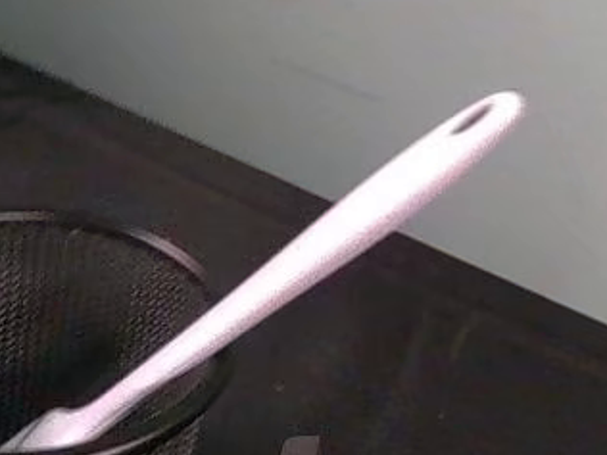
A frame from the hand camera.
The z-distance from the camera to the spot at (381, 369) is 36.0cm.
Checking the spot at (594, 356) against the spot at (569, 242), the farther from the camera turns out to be the spot at (569, 242).
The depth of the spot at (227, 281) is 37.9cm.
